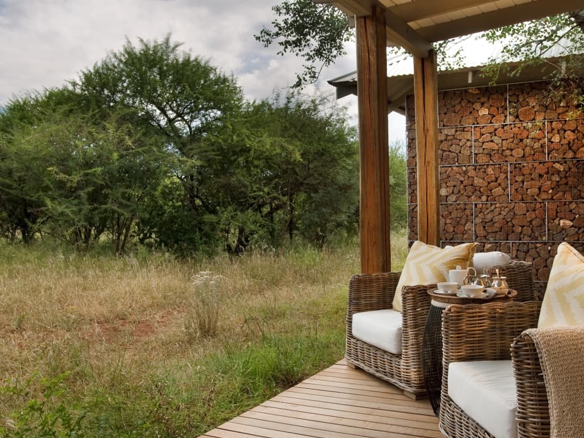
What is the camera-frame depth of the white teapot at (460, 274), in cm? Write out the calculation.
Opposite edges: (446, 279), (476, 271)
Physical size across the line of sight ≈ 15.2 cm
Size in pixels = sqrt((476 - 446)^2 + (279 - 271)^2) = 31 px
Focal length ≈ 570 px
Distance from the camera = focal length * physical size / size in pixels = 570 * 15.2 / 31 = 279.5 cm
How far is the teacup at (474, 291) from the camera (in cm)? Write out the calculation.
Opposite edges: (460, 289), (484, 289)
Physical size across the line of sight ≈ 10.8 cm
Size in pixels = 484 - 460 = 24 px
Distance from the camera = focal length * physical size / size in pixels = 570 * 10.8 / 24 = 256.5 cm
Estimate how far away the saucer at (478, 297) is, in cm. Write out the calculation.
Opposite edges: (456, 295), (493, 295)
Physical size across the line of sight ≈ 17.0 cm
Size in pixels = 493 - 456 = 37 px
Distance from the camera = focal length * physical size / size in pixels = 570 * 17.0 / 37 = 261.9 cm
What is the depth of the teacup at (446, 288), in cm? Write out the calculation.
Opposite edges: (437, 287), (458, 287)
Physical size across the line of sight ≈ 10.5 cm
Size in pixels = 458 - 437 = 21 px
Distance from the camera = focal length * physical size / size in pixels = 570 * 10.5 / 21 = 285.0 cm
